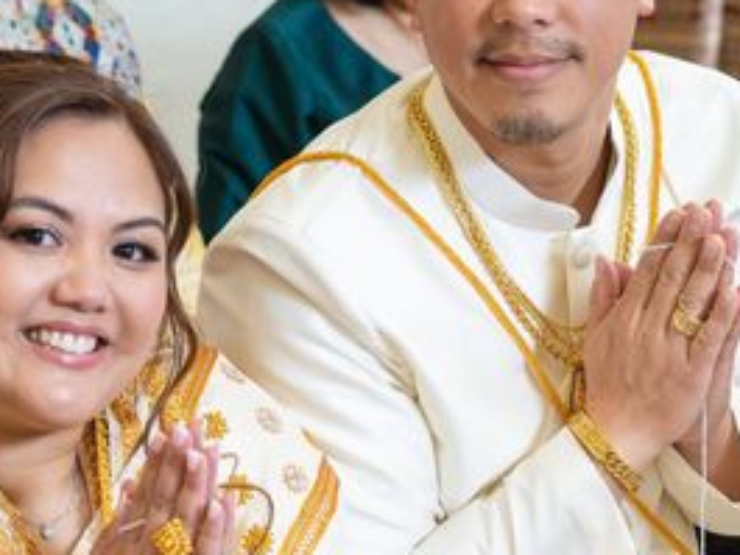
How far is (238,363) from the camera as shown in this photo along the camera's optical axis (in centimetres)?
212

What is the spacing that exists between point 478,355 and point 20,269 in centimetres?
49

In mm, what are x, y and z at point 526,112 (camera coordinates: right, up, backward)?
(126, 133, -2089)

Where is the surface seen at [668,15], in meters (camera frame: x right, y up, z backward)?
(0.45, 0.39, -3.86)

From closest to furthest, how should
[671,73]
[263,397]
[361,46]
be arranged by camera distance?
1. [263,397]
2. [671,73]
3. [361,46]

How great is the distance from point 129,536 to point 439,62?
65 centimetres

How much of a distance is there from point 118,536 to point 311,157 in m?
0.60

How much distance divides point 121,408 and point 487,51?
463 mm

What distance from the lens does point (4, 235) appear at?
1.75 m

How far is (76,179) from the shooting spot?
1761 mm

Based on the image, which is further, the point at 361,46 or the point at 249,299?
the point at 361,46

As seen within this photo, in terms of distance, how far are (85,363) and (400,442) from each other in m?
0.40

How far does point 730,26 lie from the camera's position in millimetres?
4052

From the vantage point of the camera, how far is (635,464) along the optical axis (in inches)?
80.1

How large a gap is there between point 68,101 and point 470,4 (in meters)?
0.44

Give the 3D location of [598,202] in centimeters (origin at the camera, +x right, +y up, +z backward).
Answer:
(19, 6, -218)

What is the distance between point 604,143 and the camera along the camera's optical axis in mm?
2205

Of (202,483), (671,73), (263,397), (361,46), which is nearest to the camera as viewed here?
(202,483)

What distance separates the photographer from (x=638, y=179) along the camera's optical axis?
2.18 metres

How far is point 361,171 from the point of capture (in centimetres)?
214

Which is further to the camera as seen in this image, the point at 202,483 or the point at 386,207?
the point at 386,207

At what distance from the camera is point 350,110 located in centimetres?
303

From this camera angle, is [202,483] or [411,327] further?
[411,327]
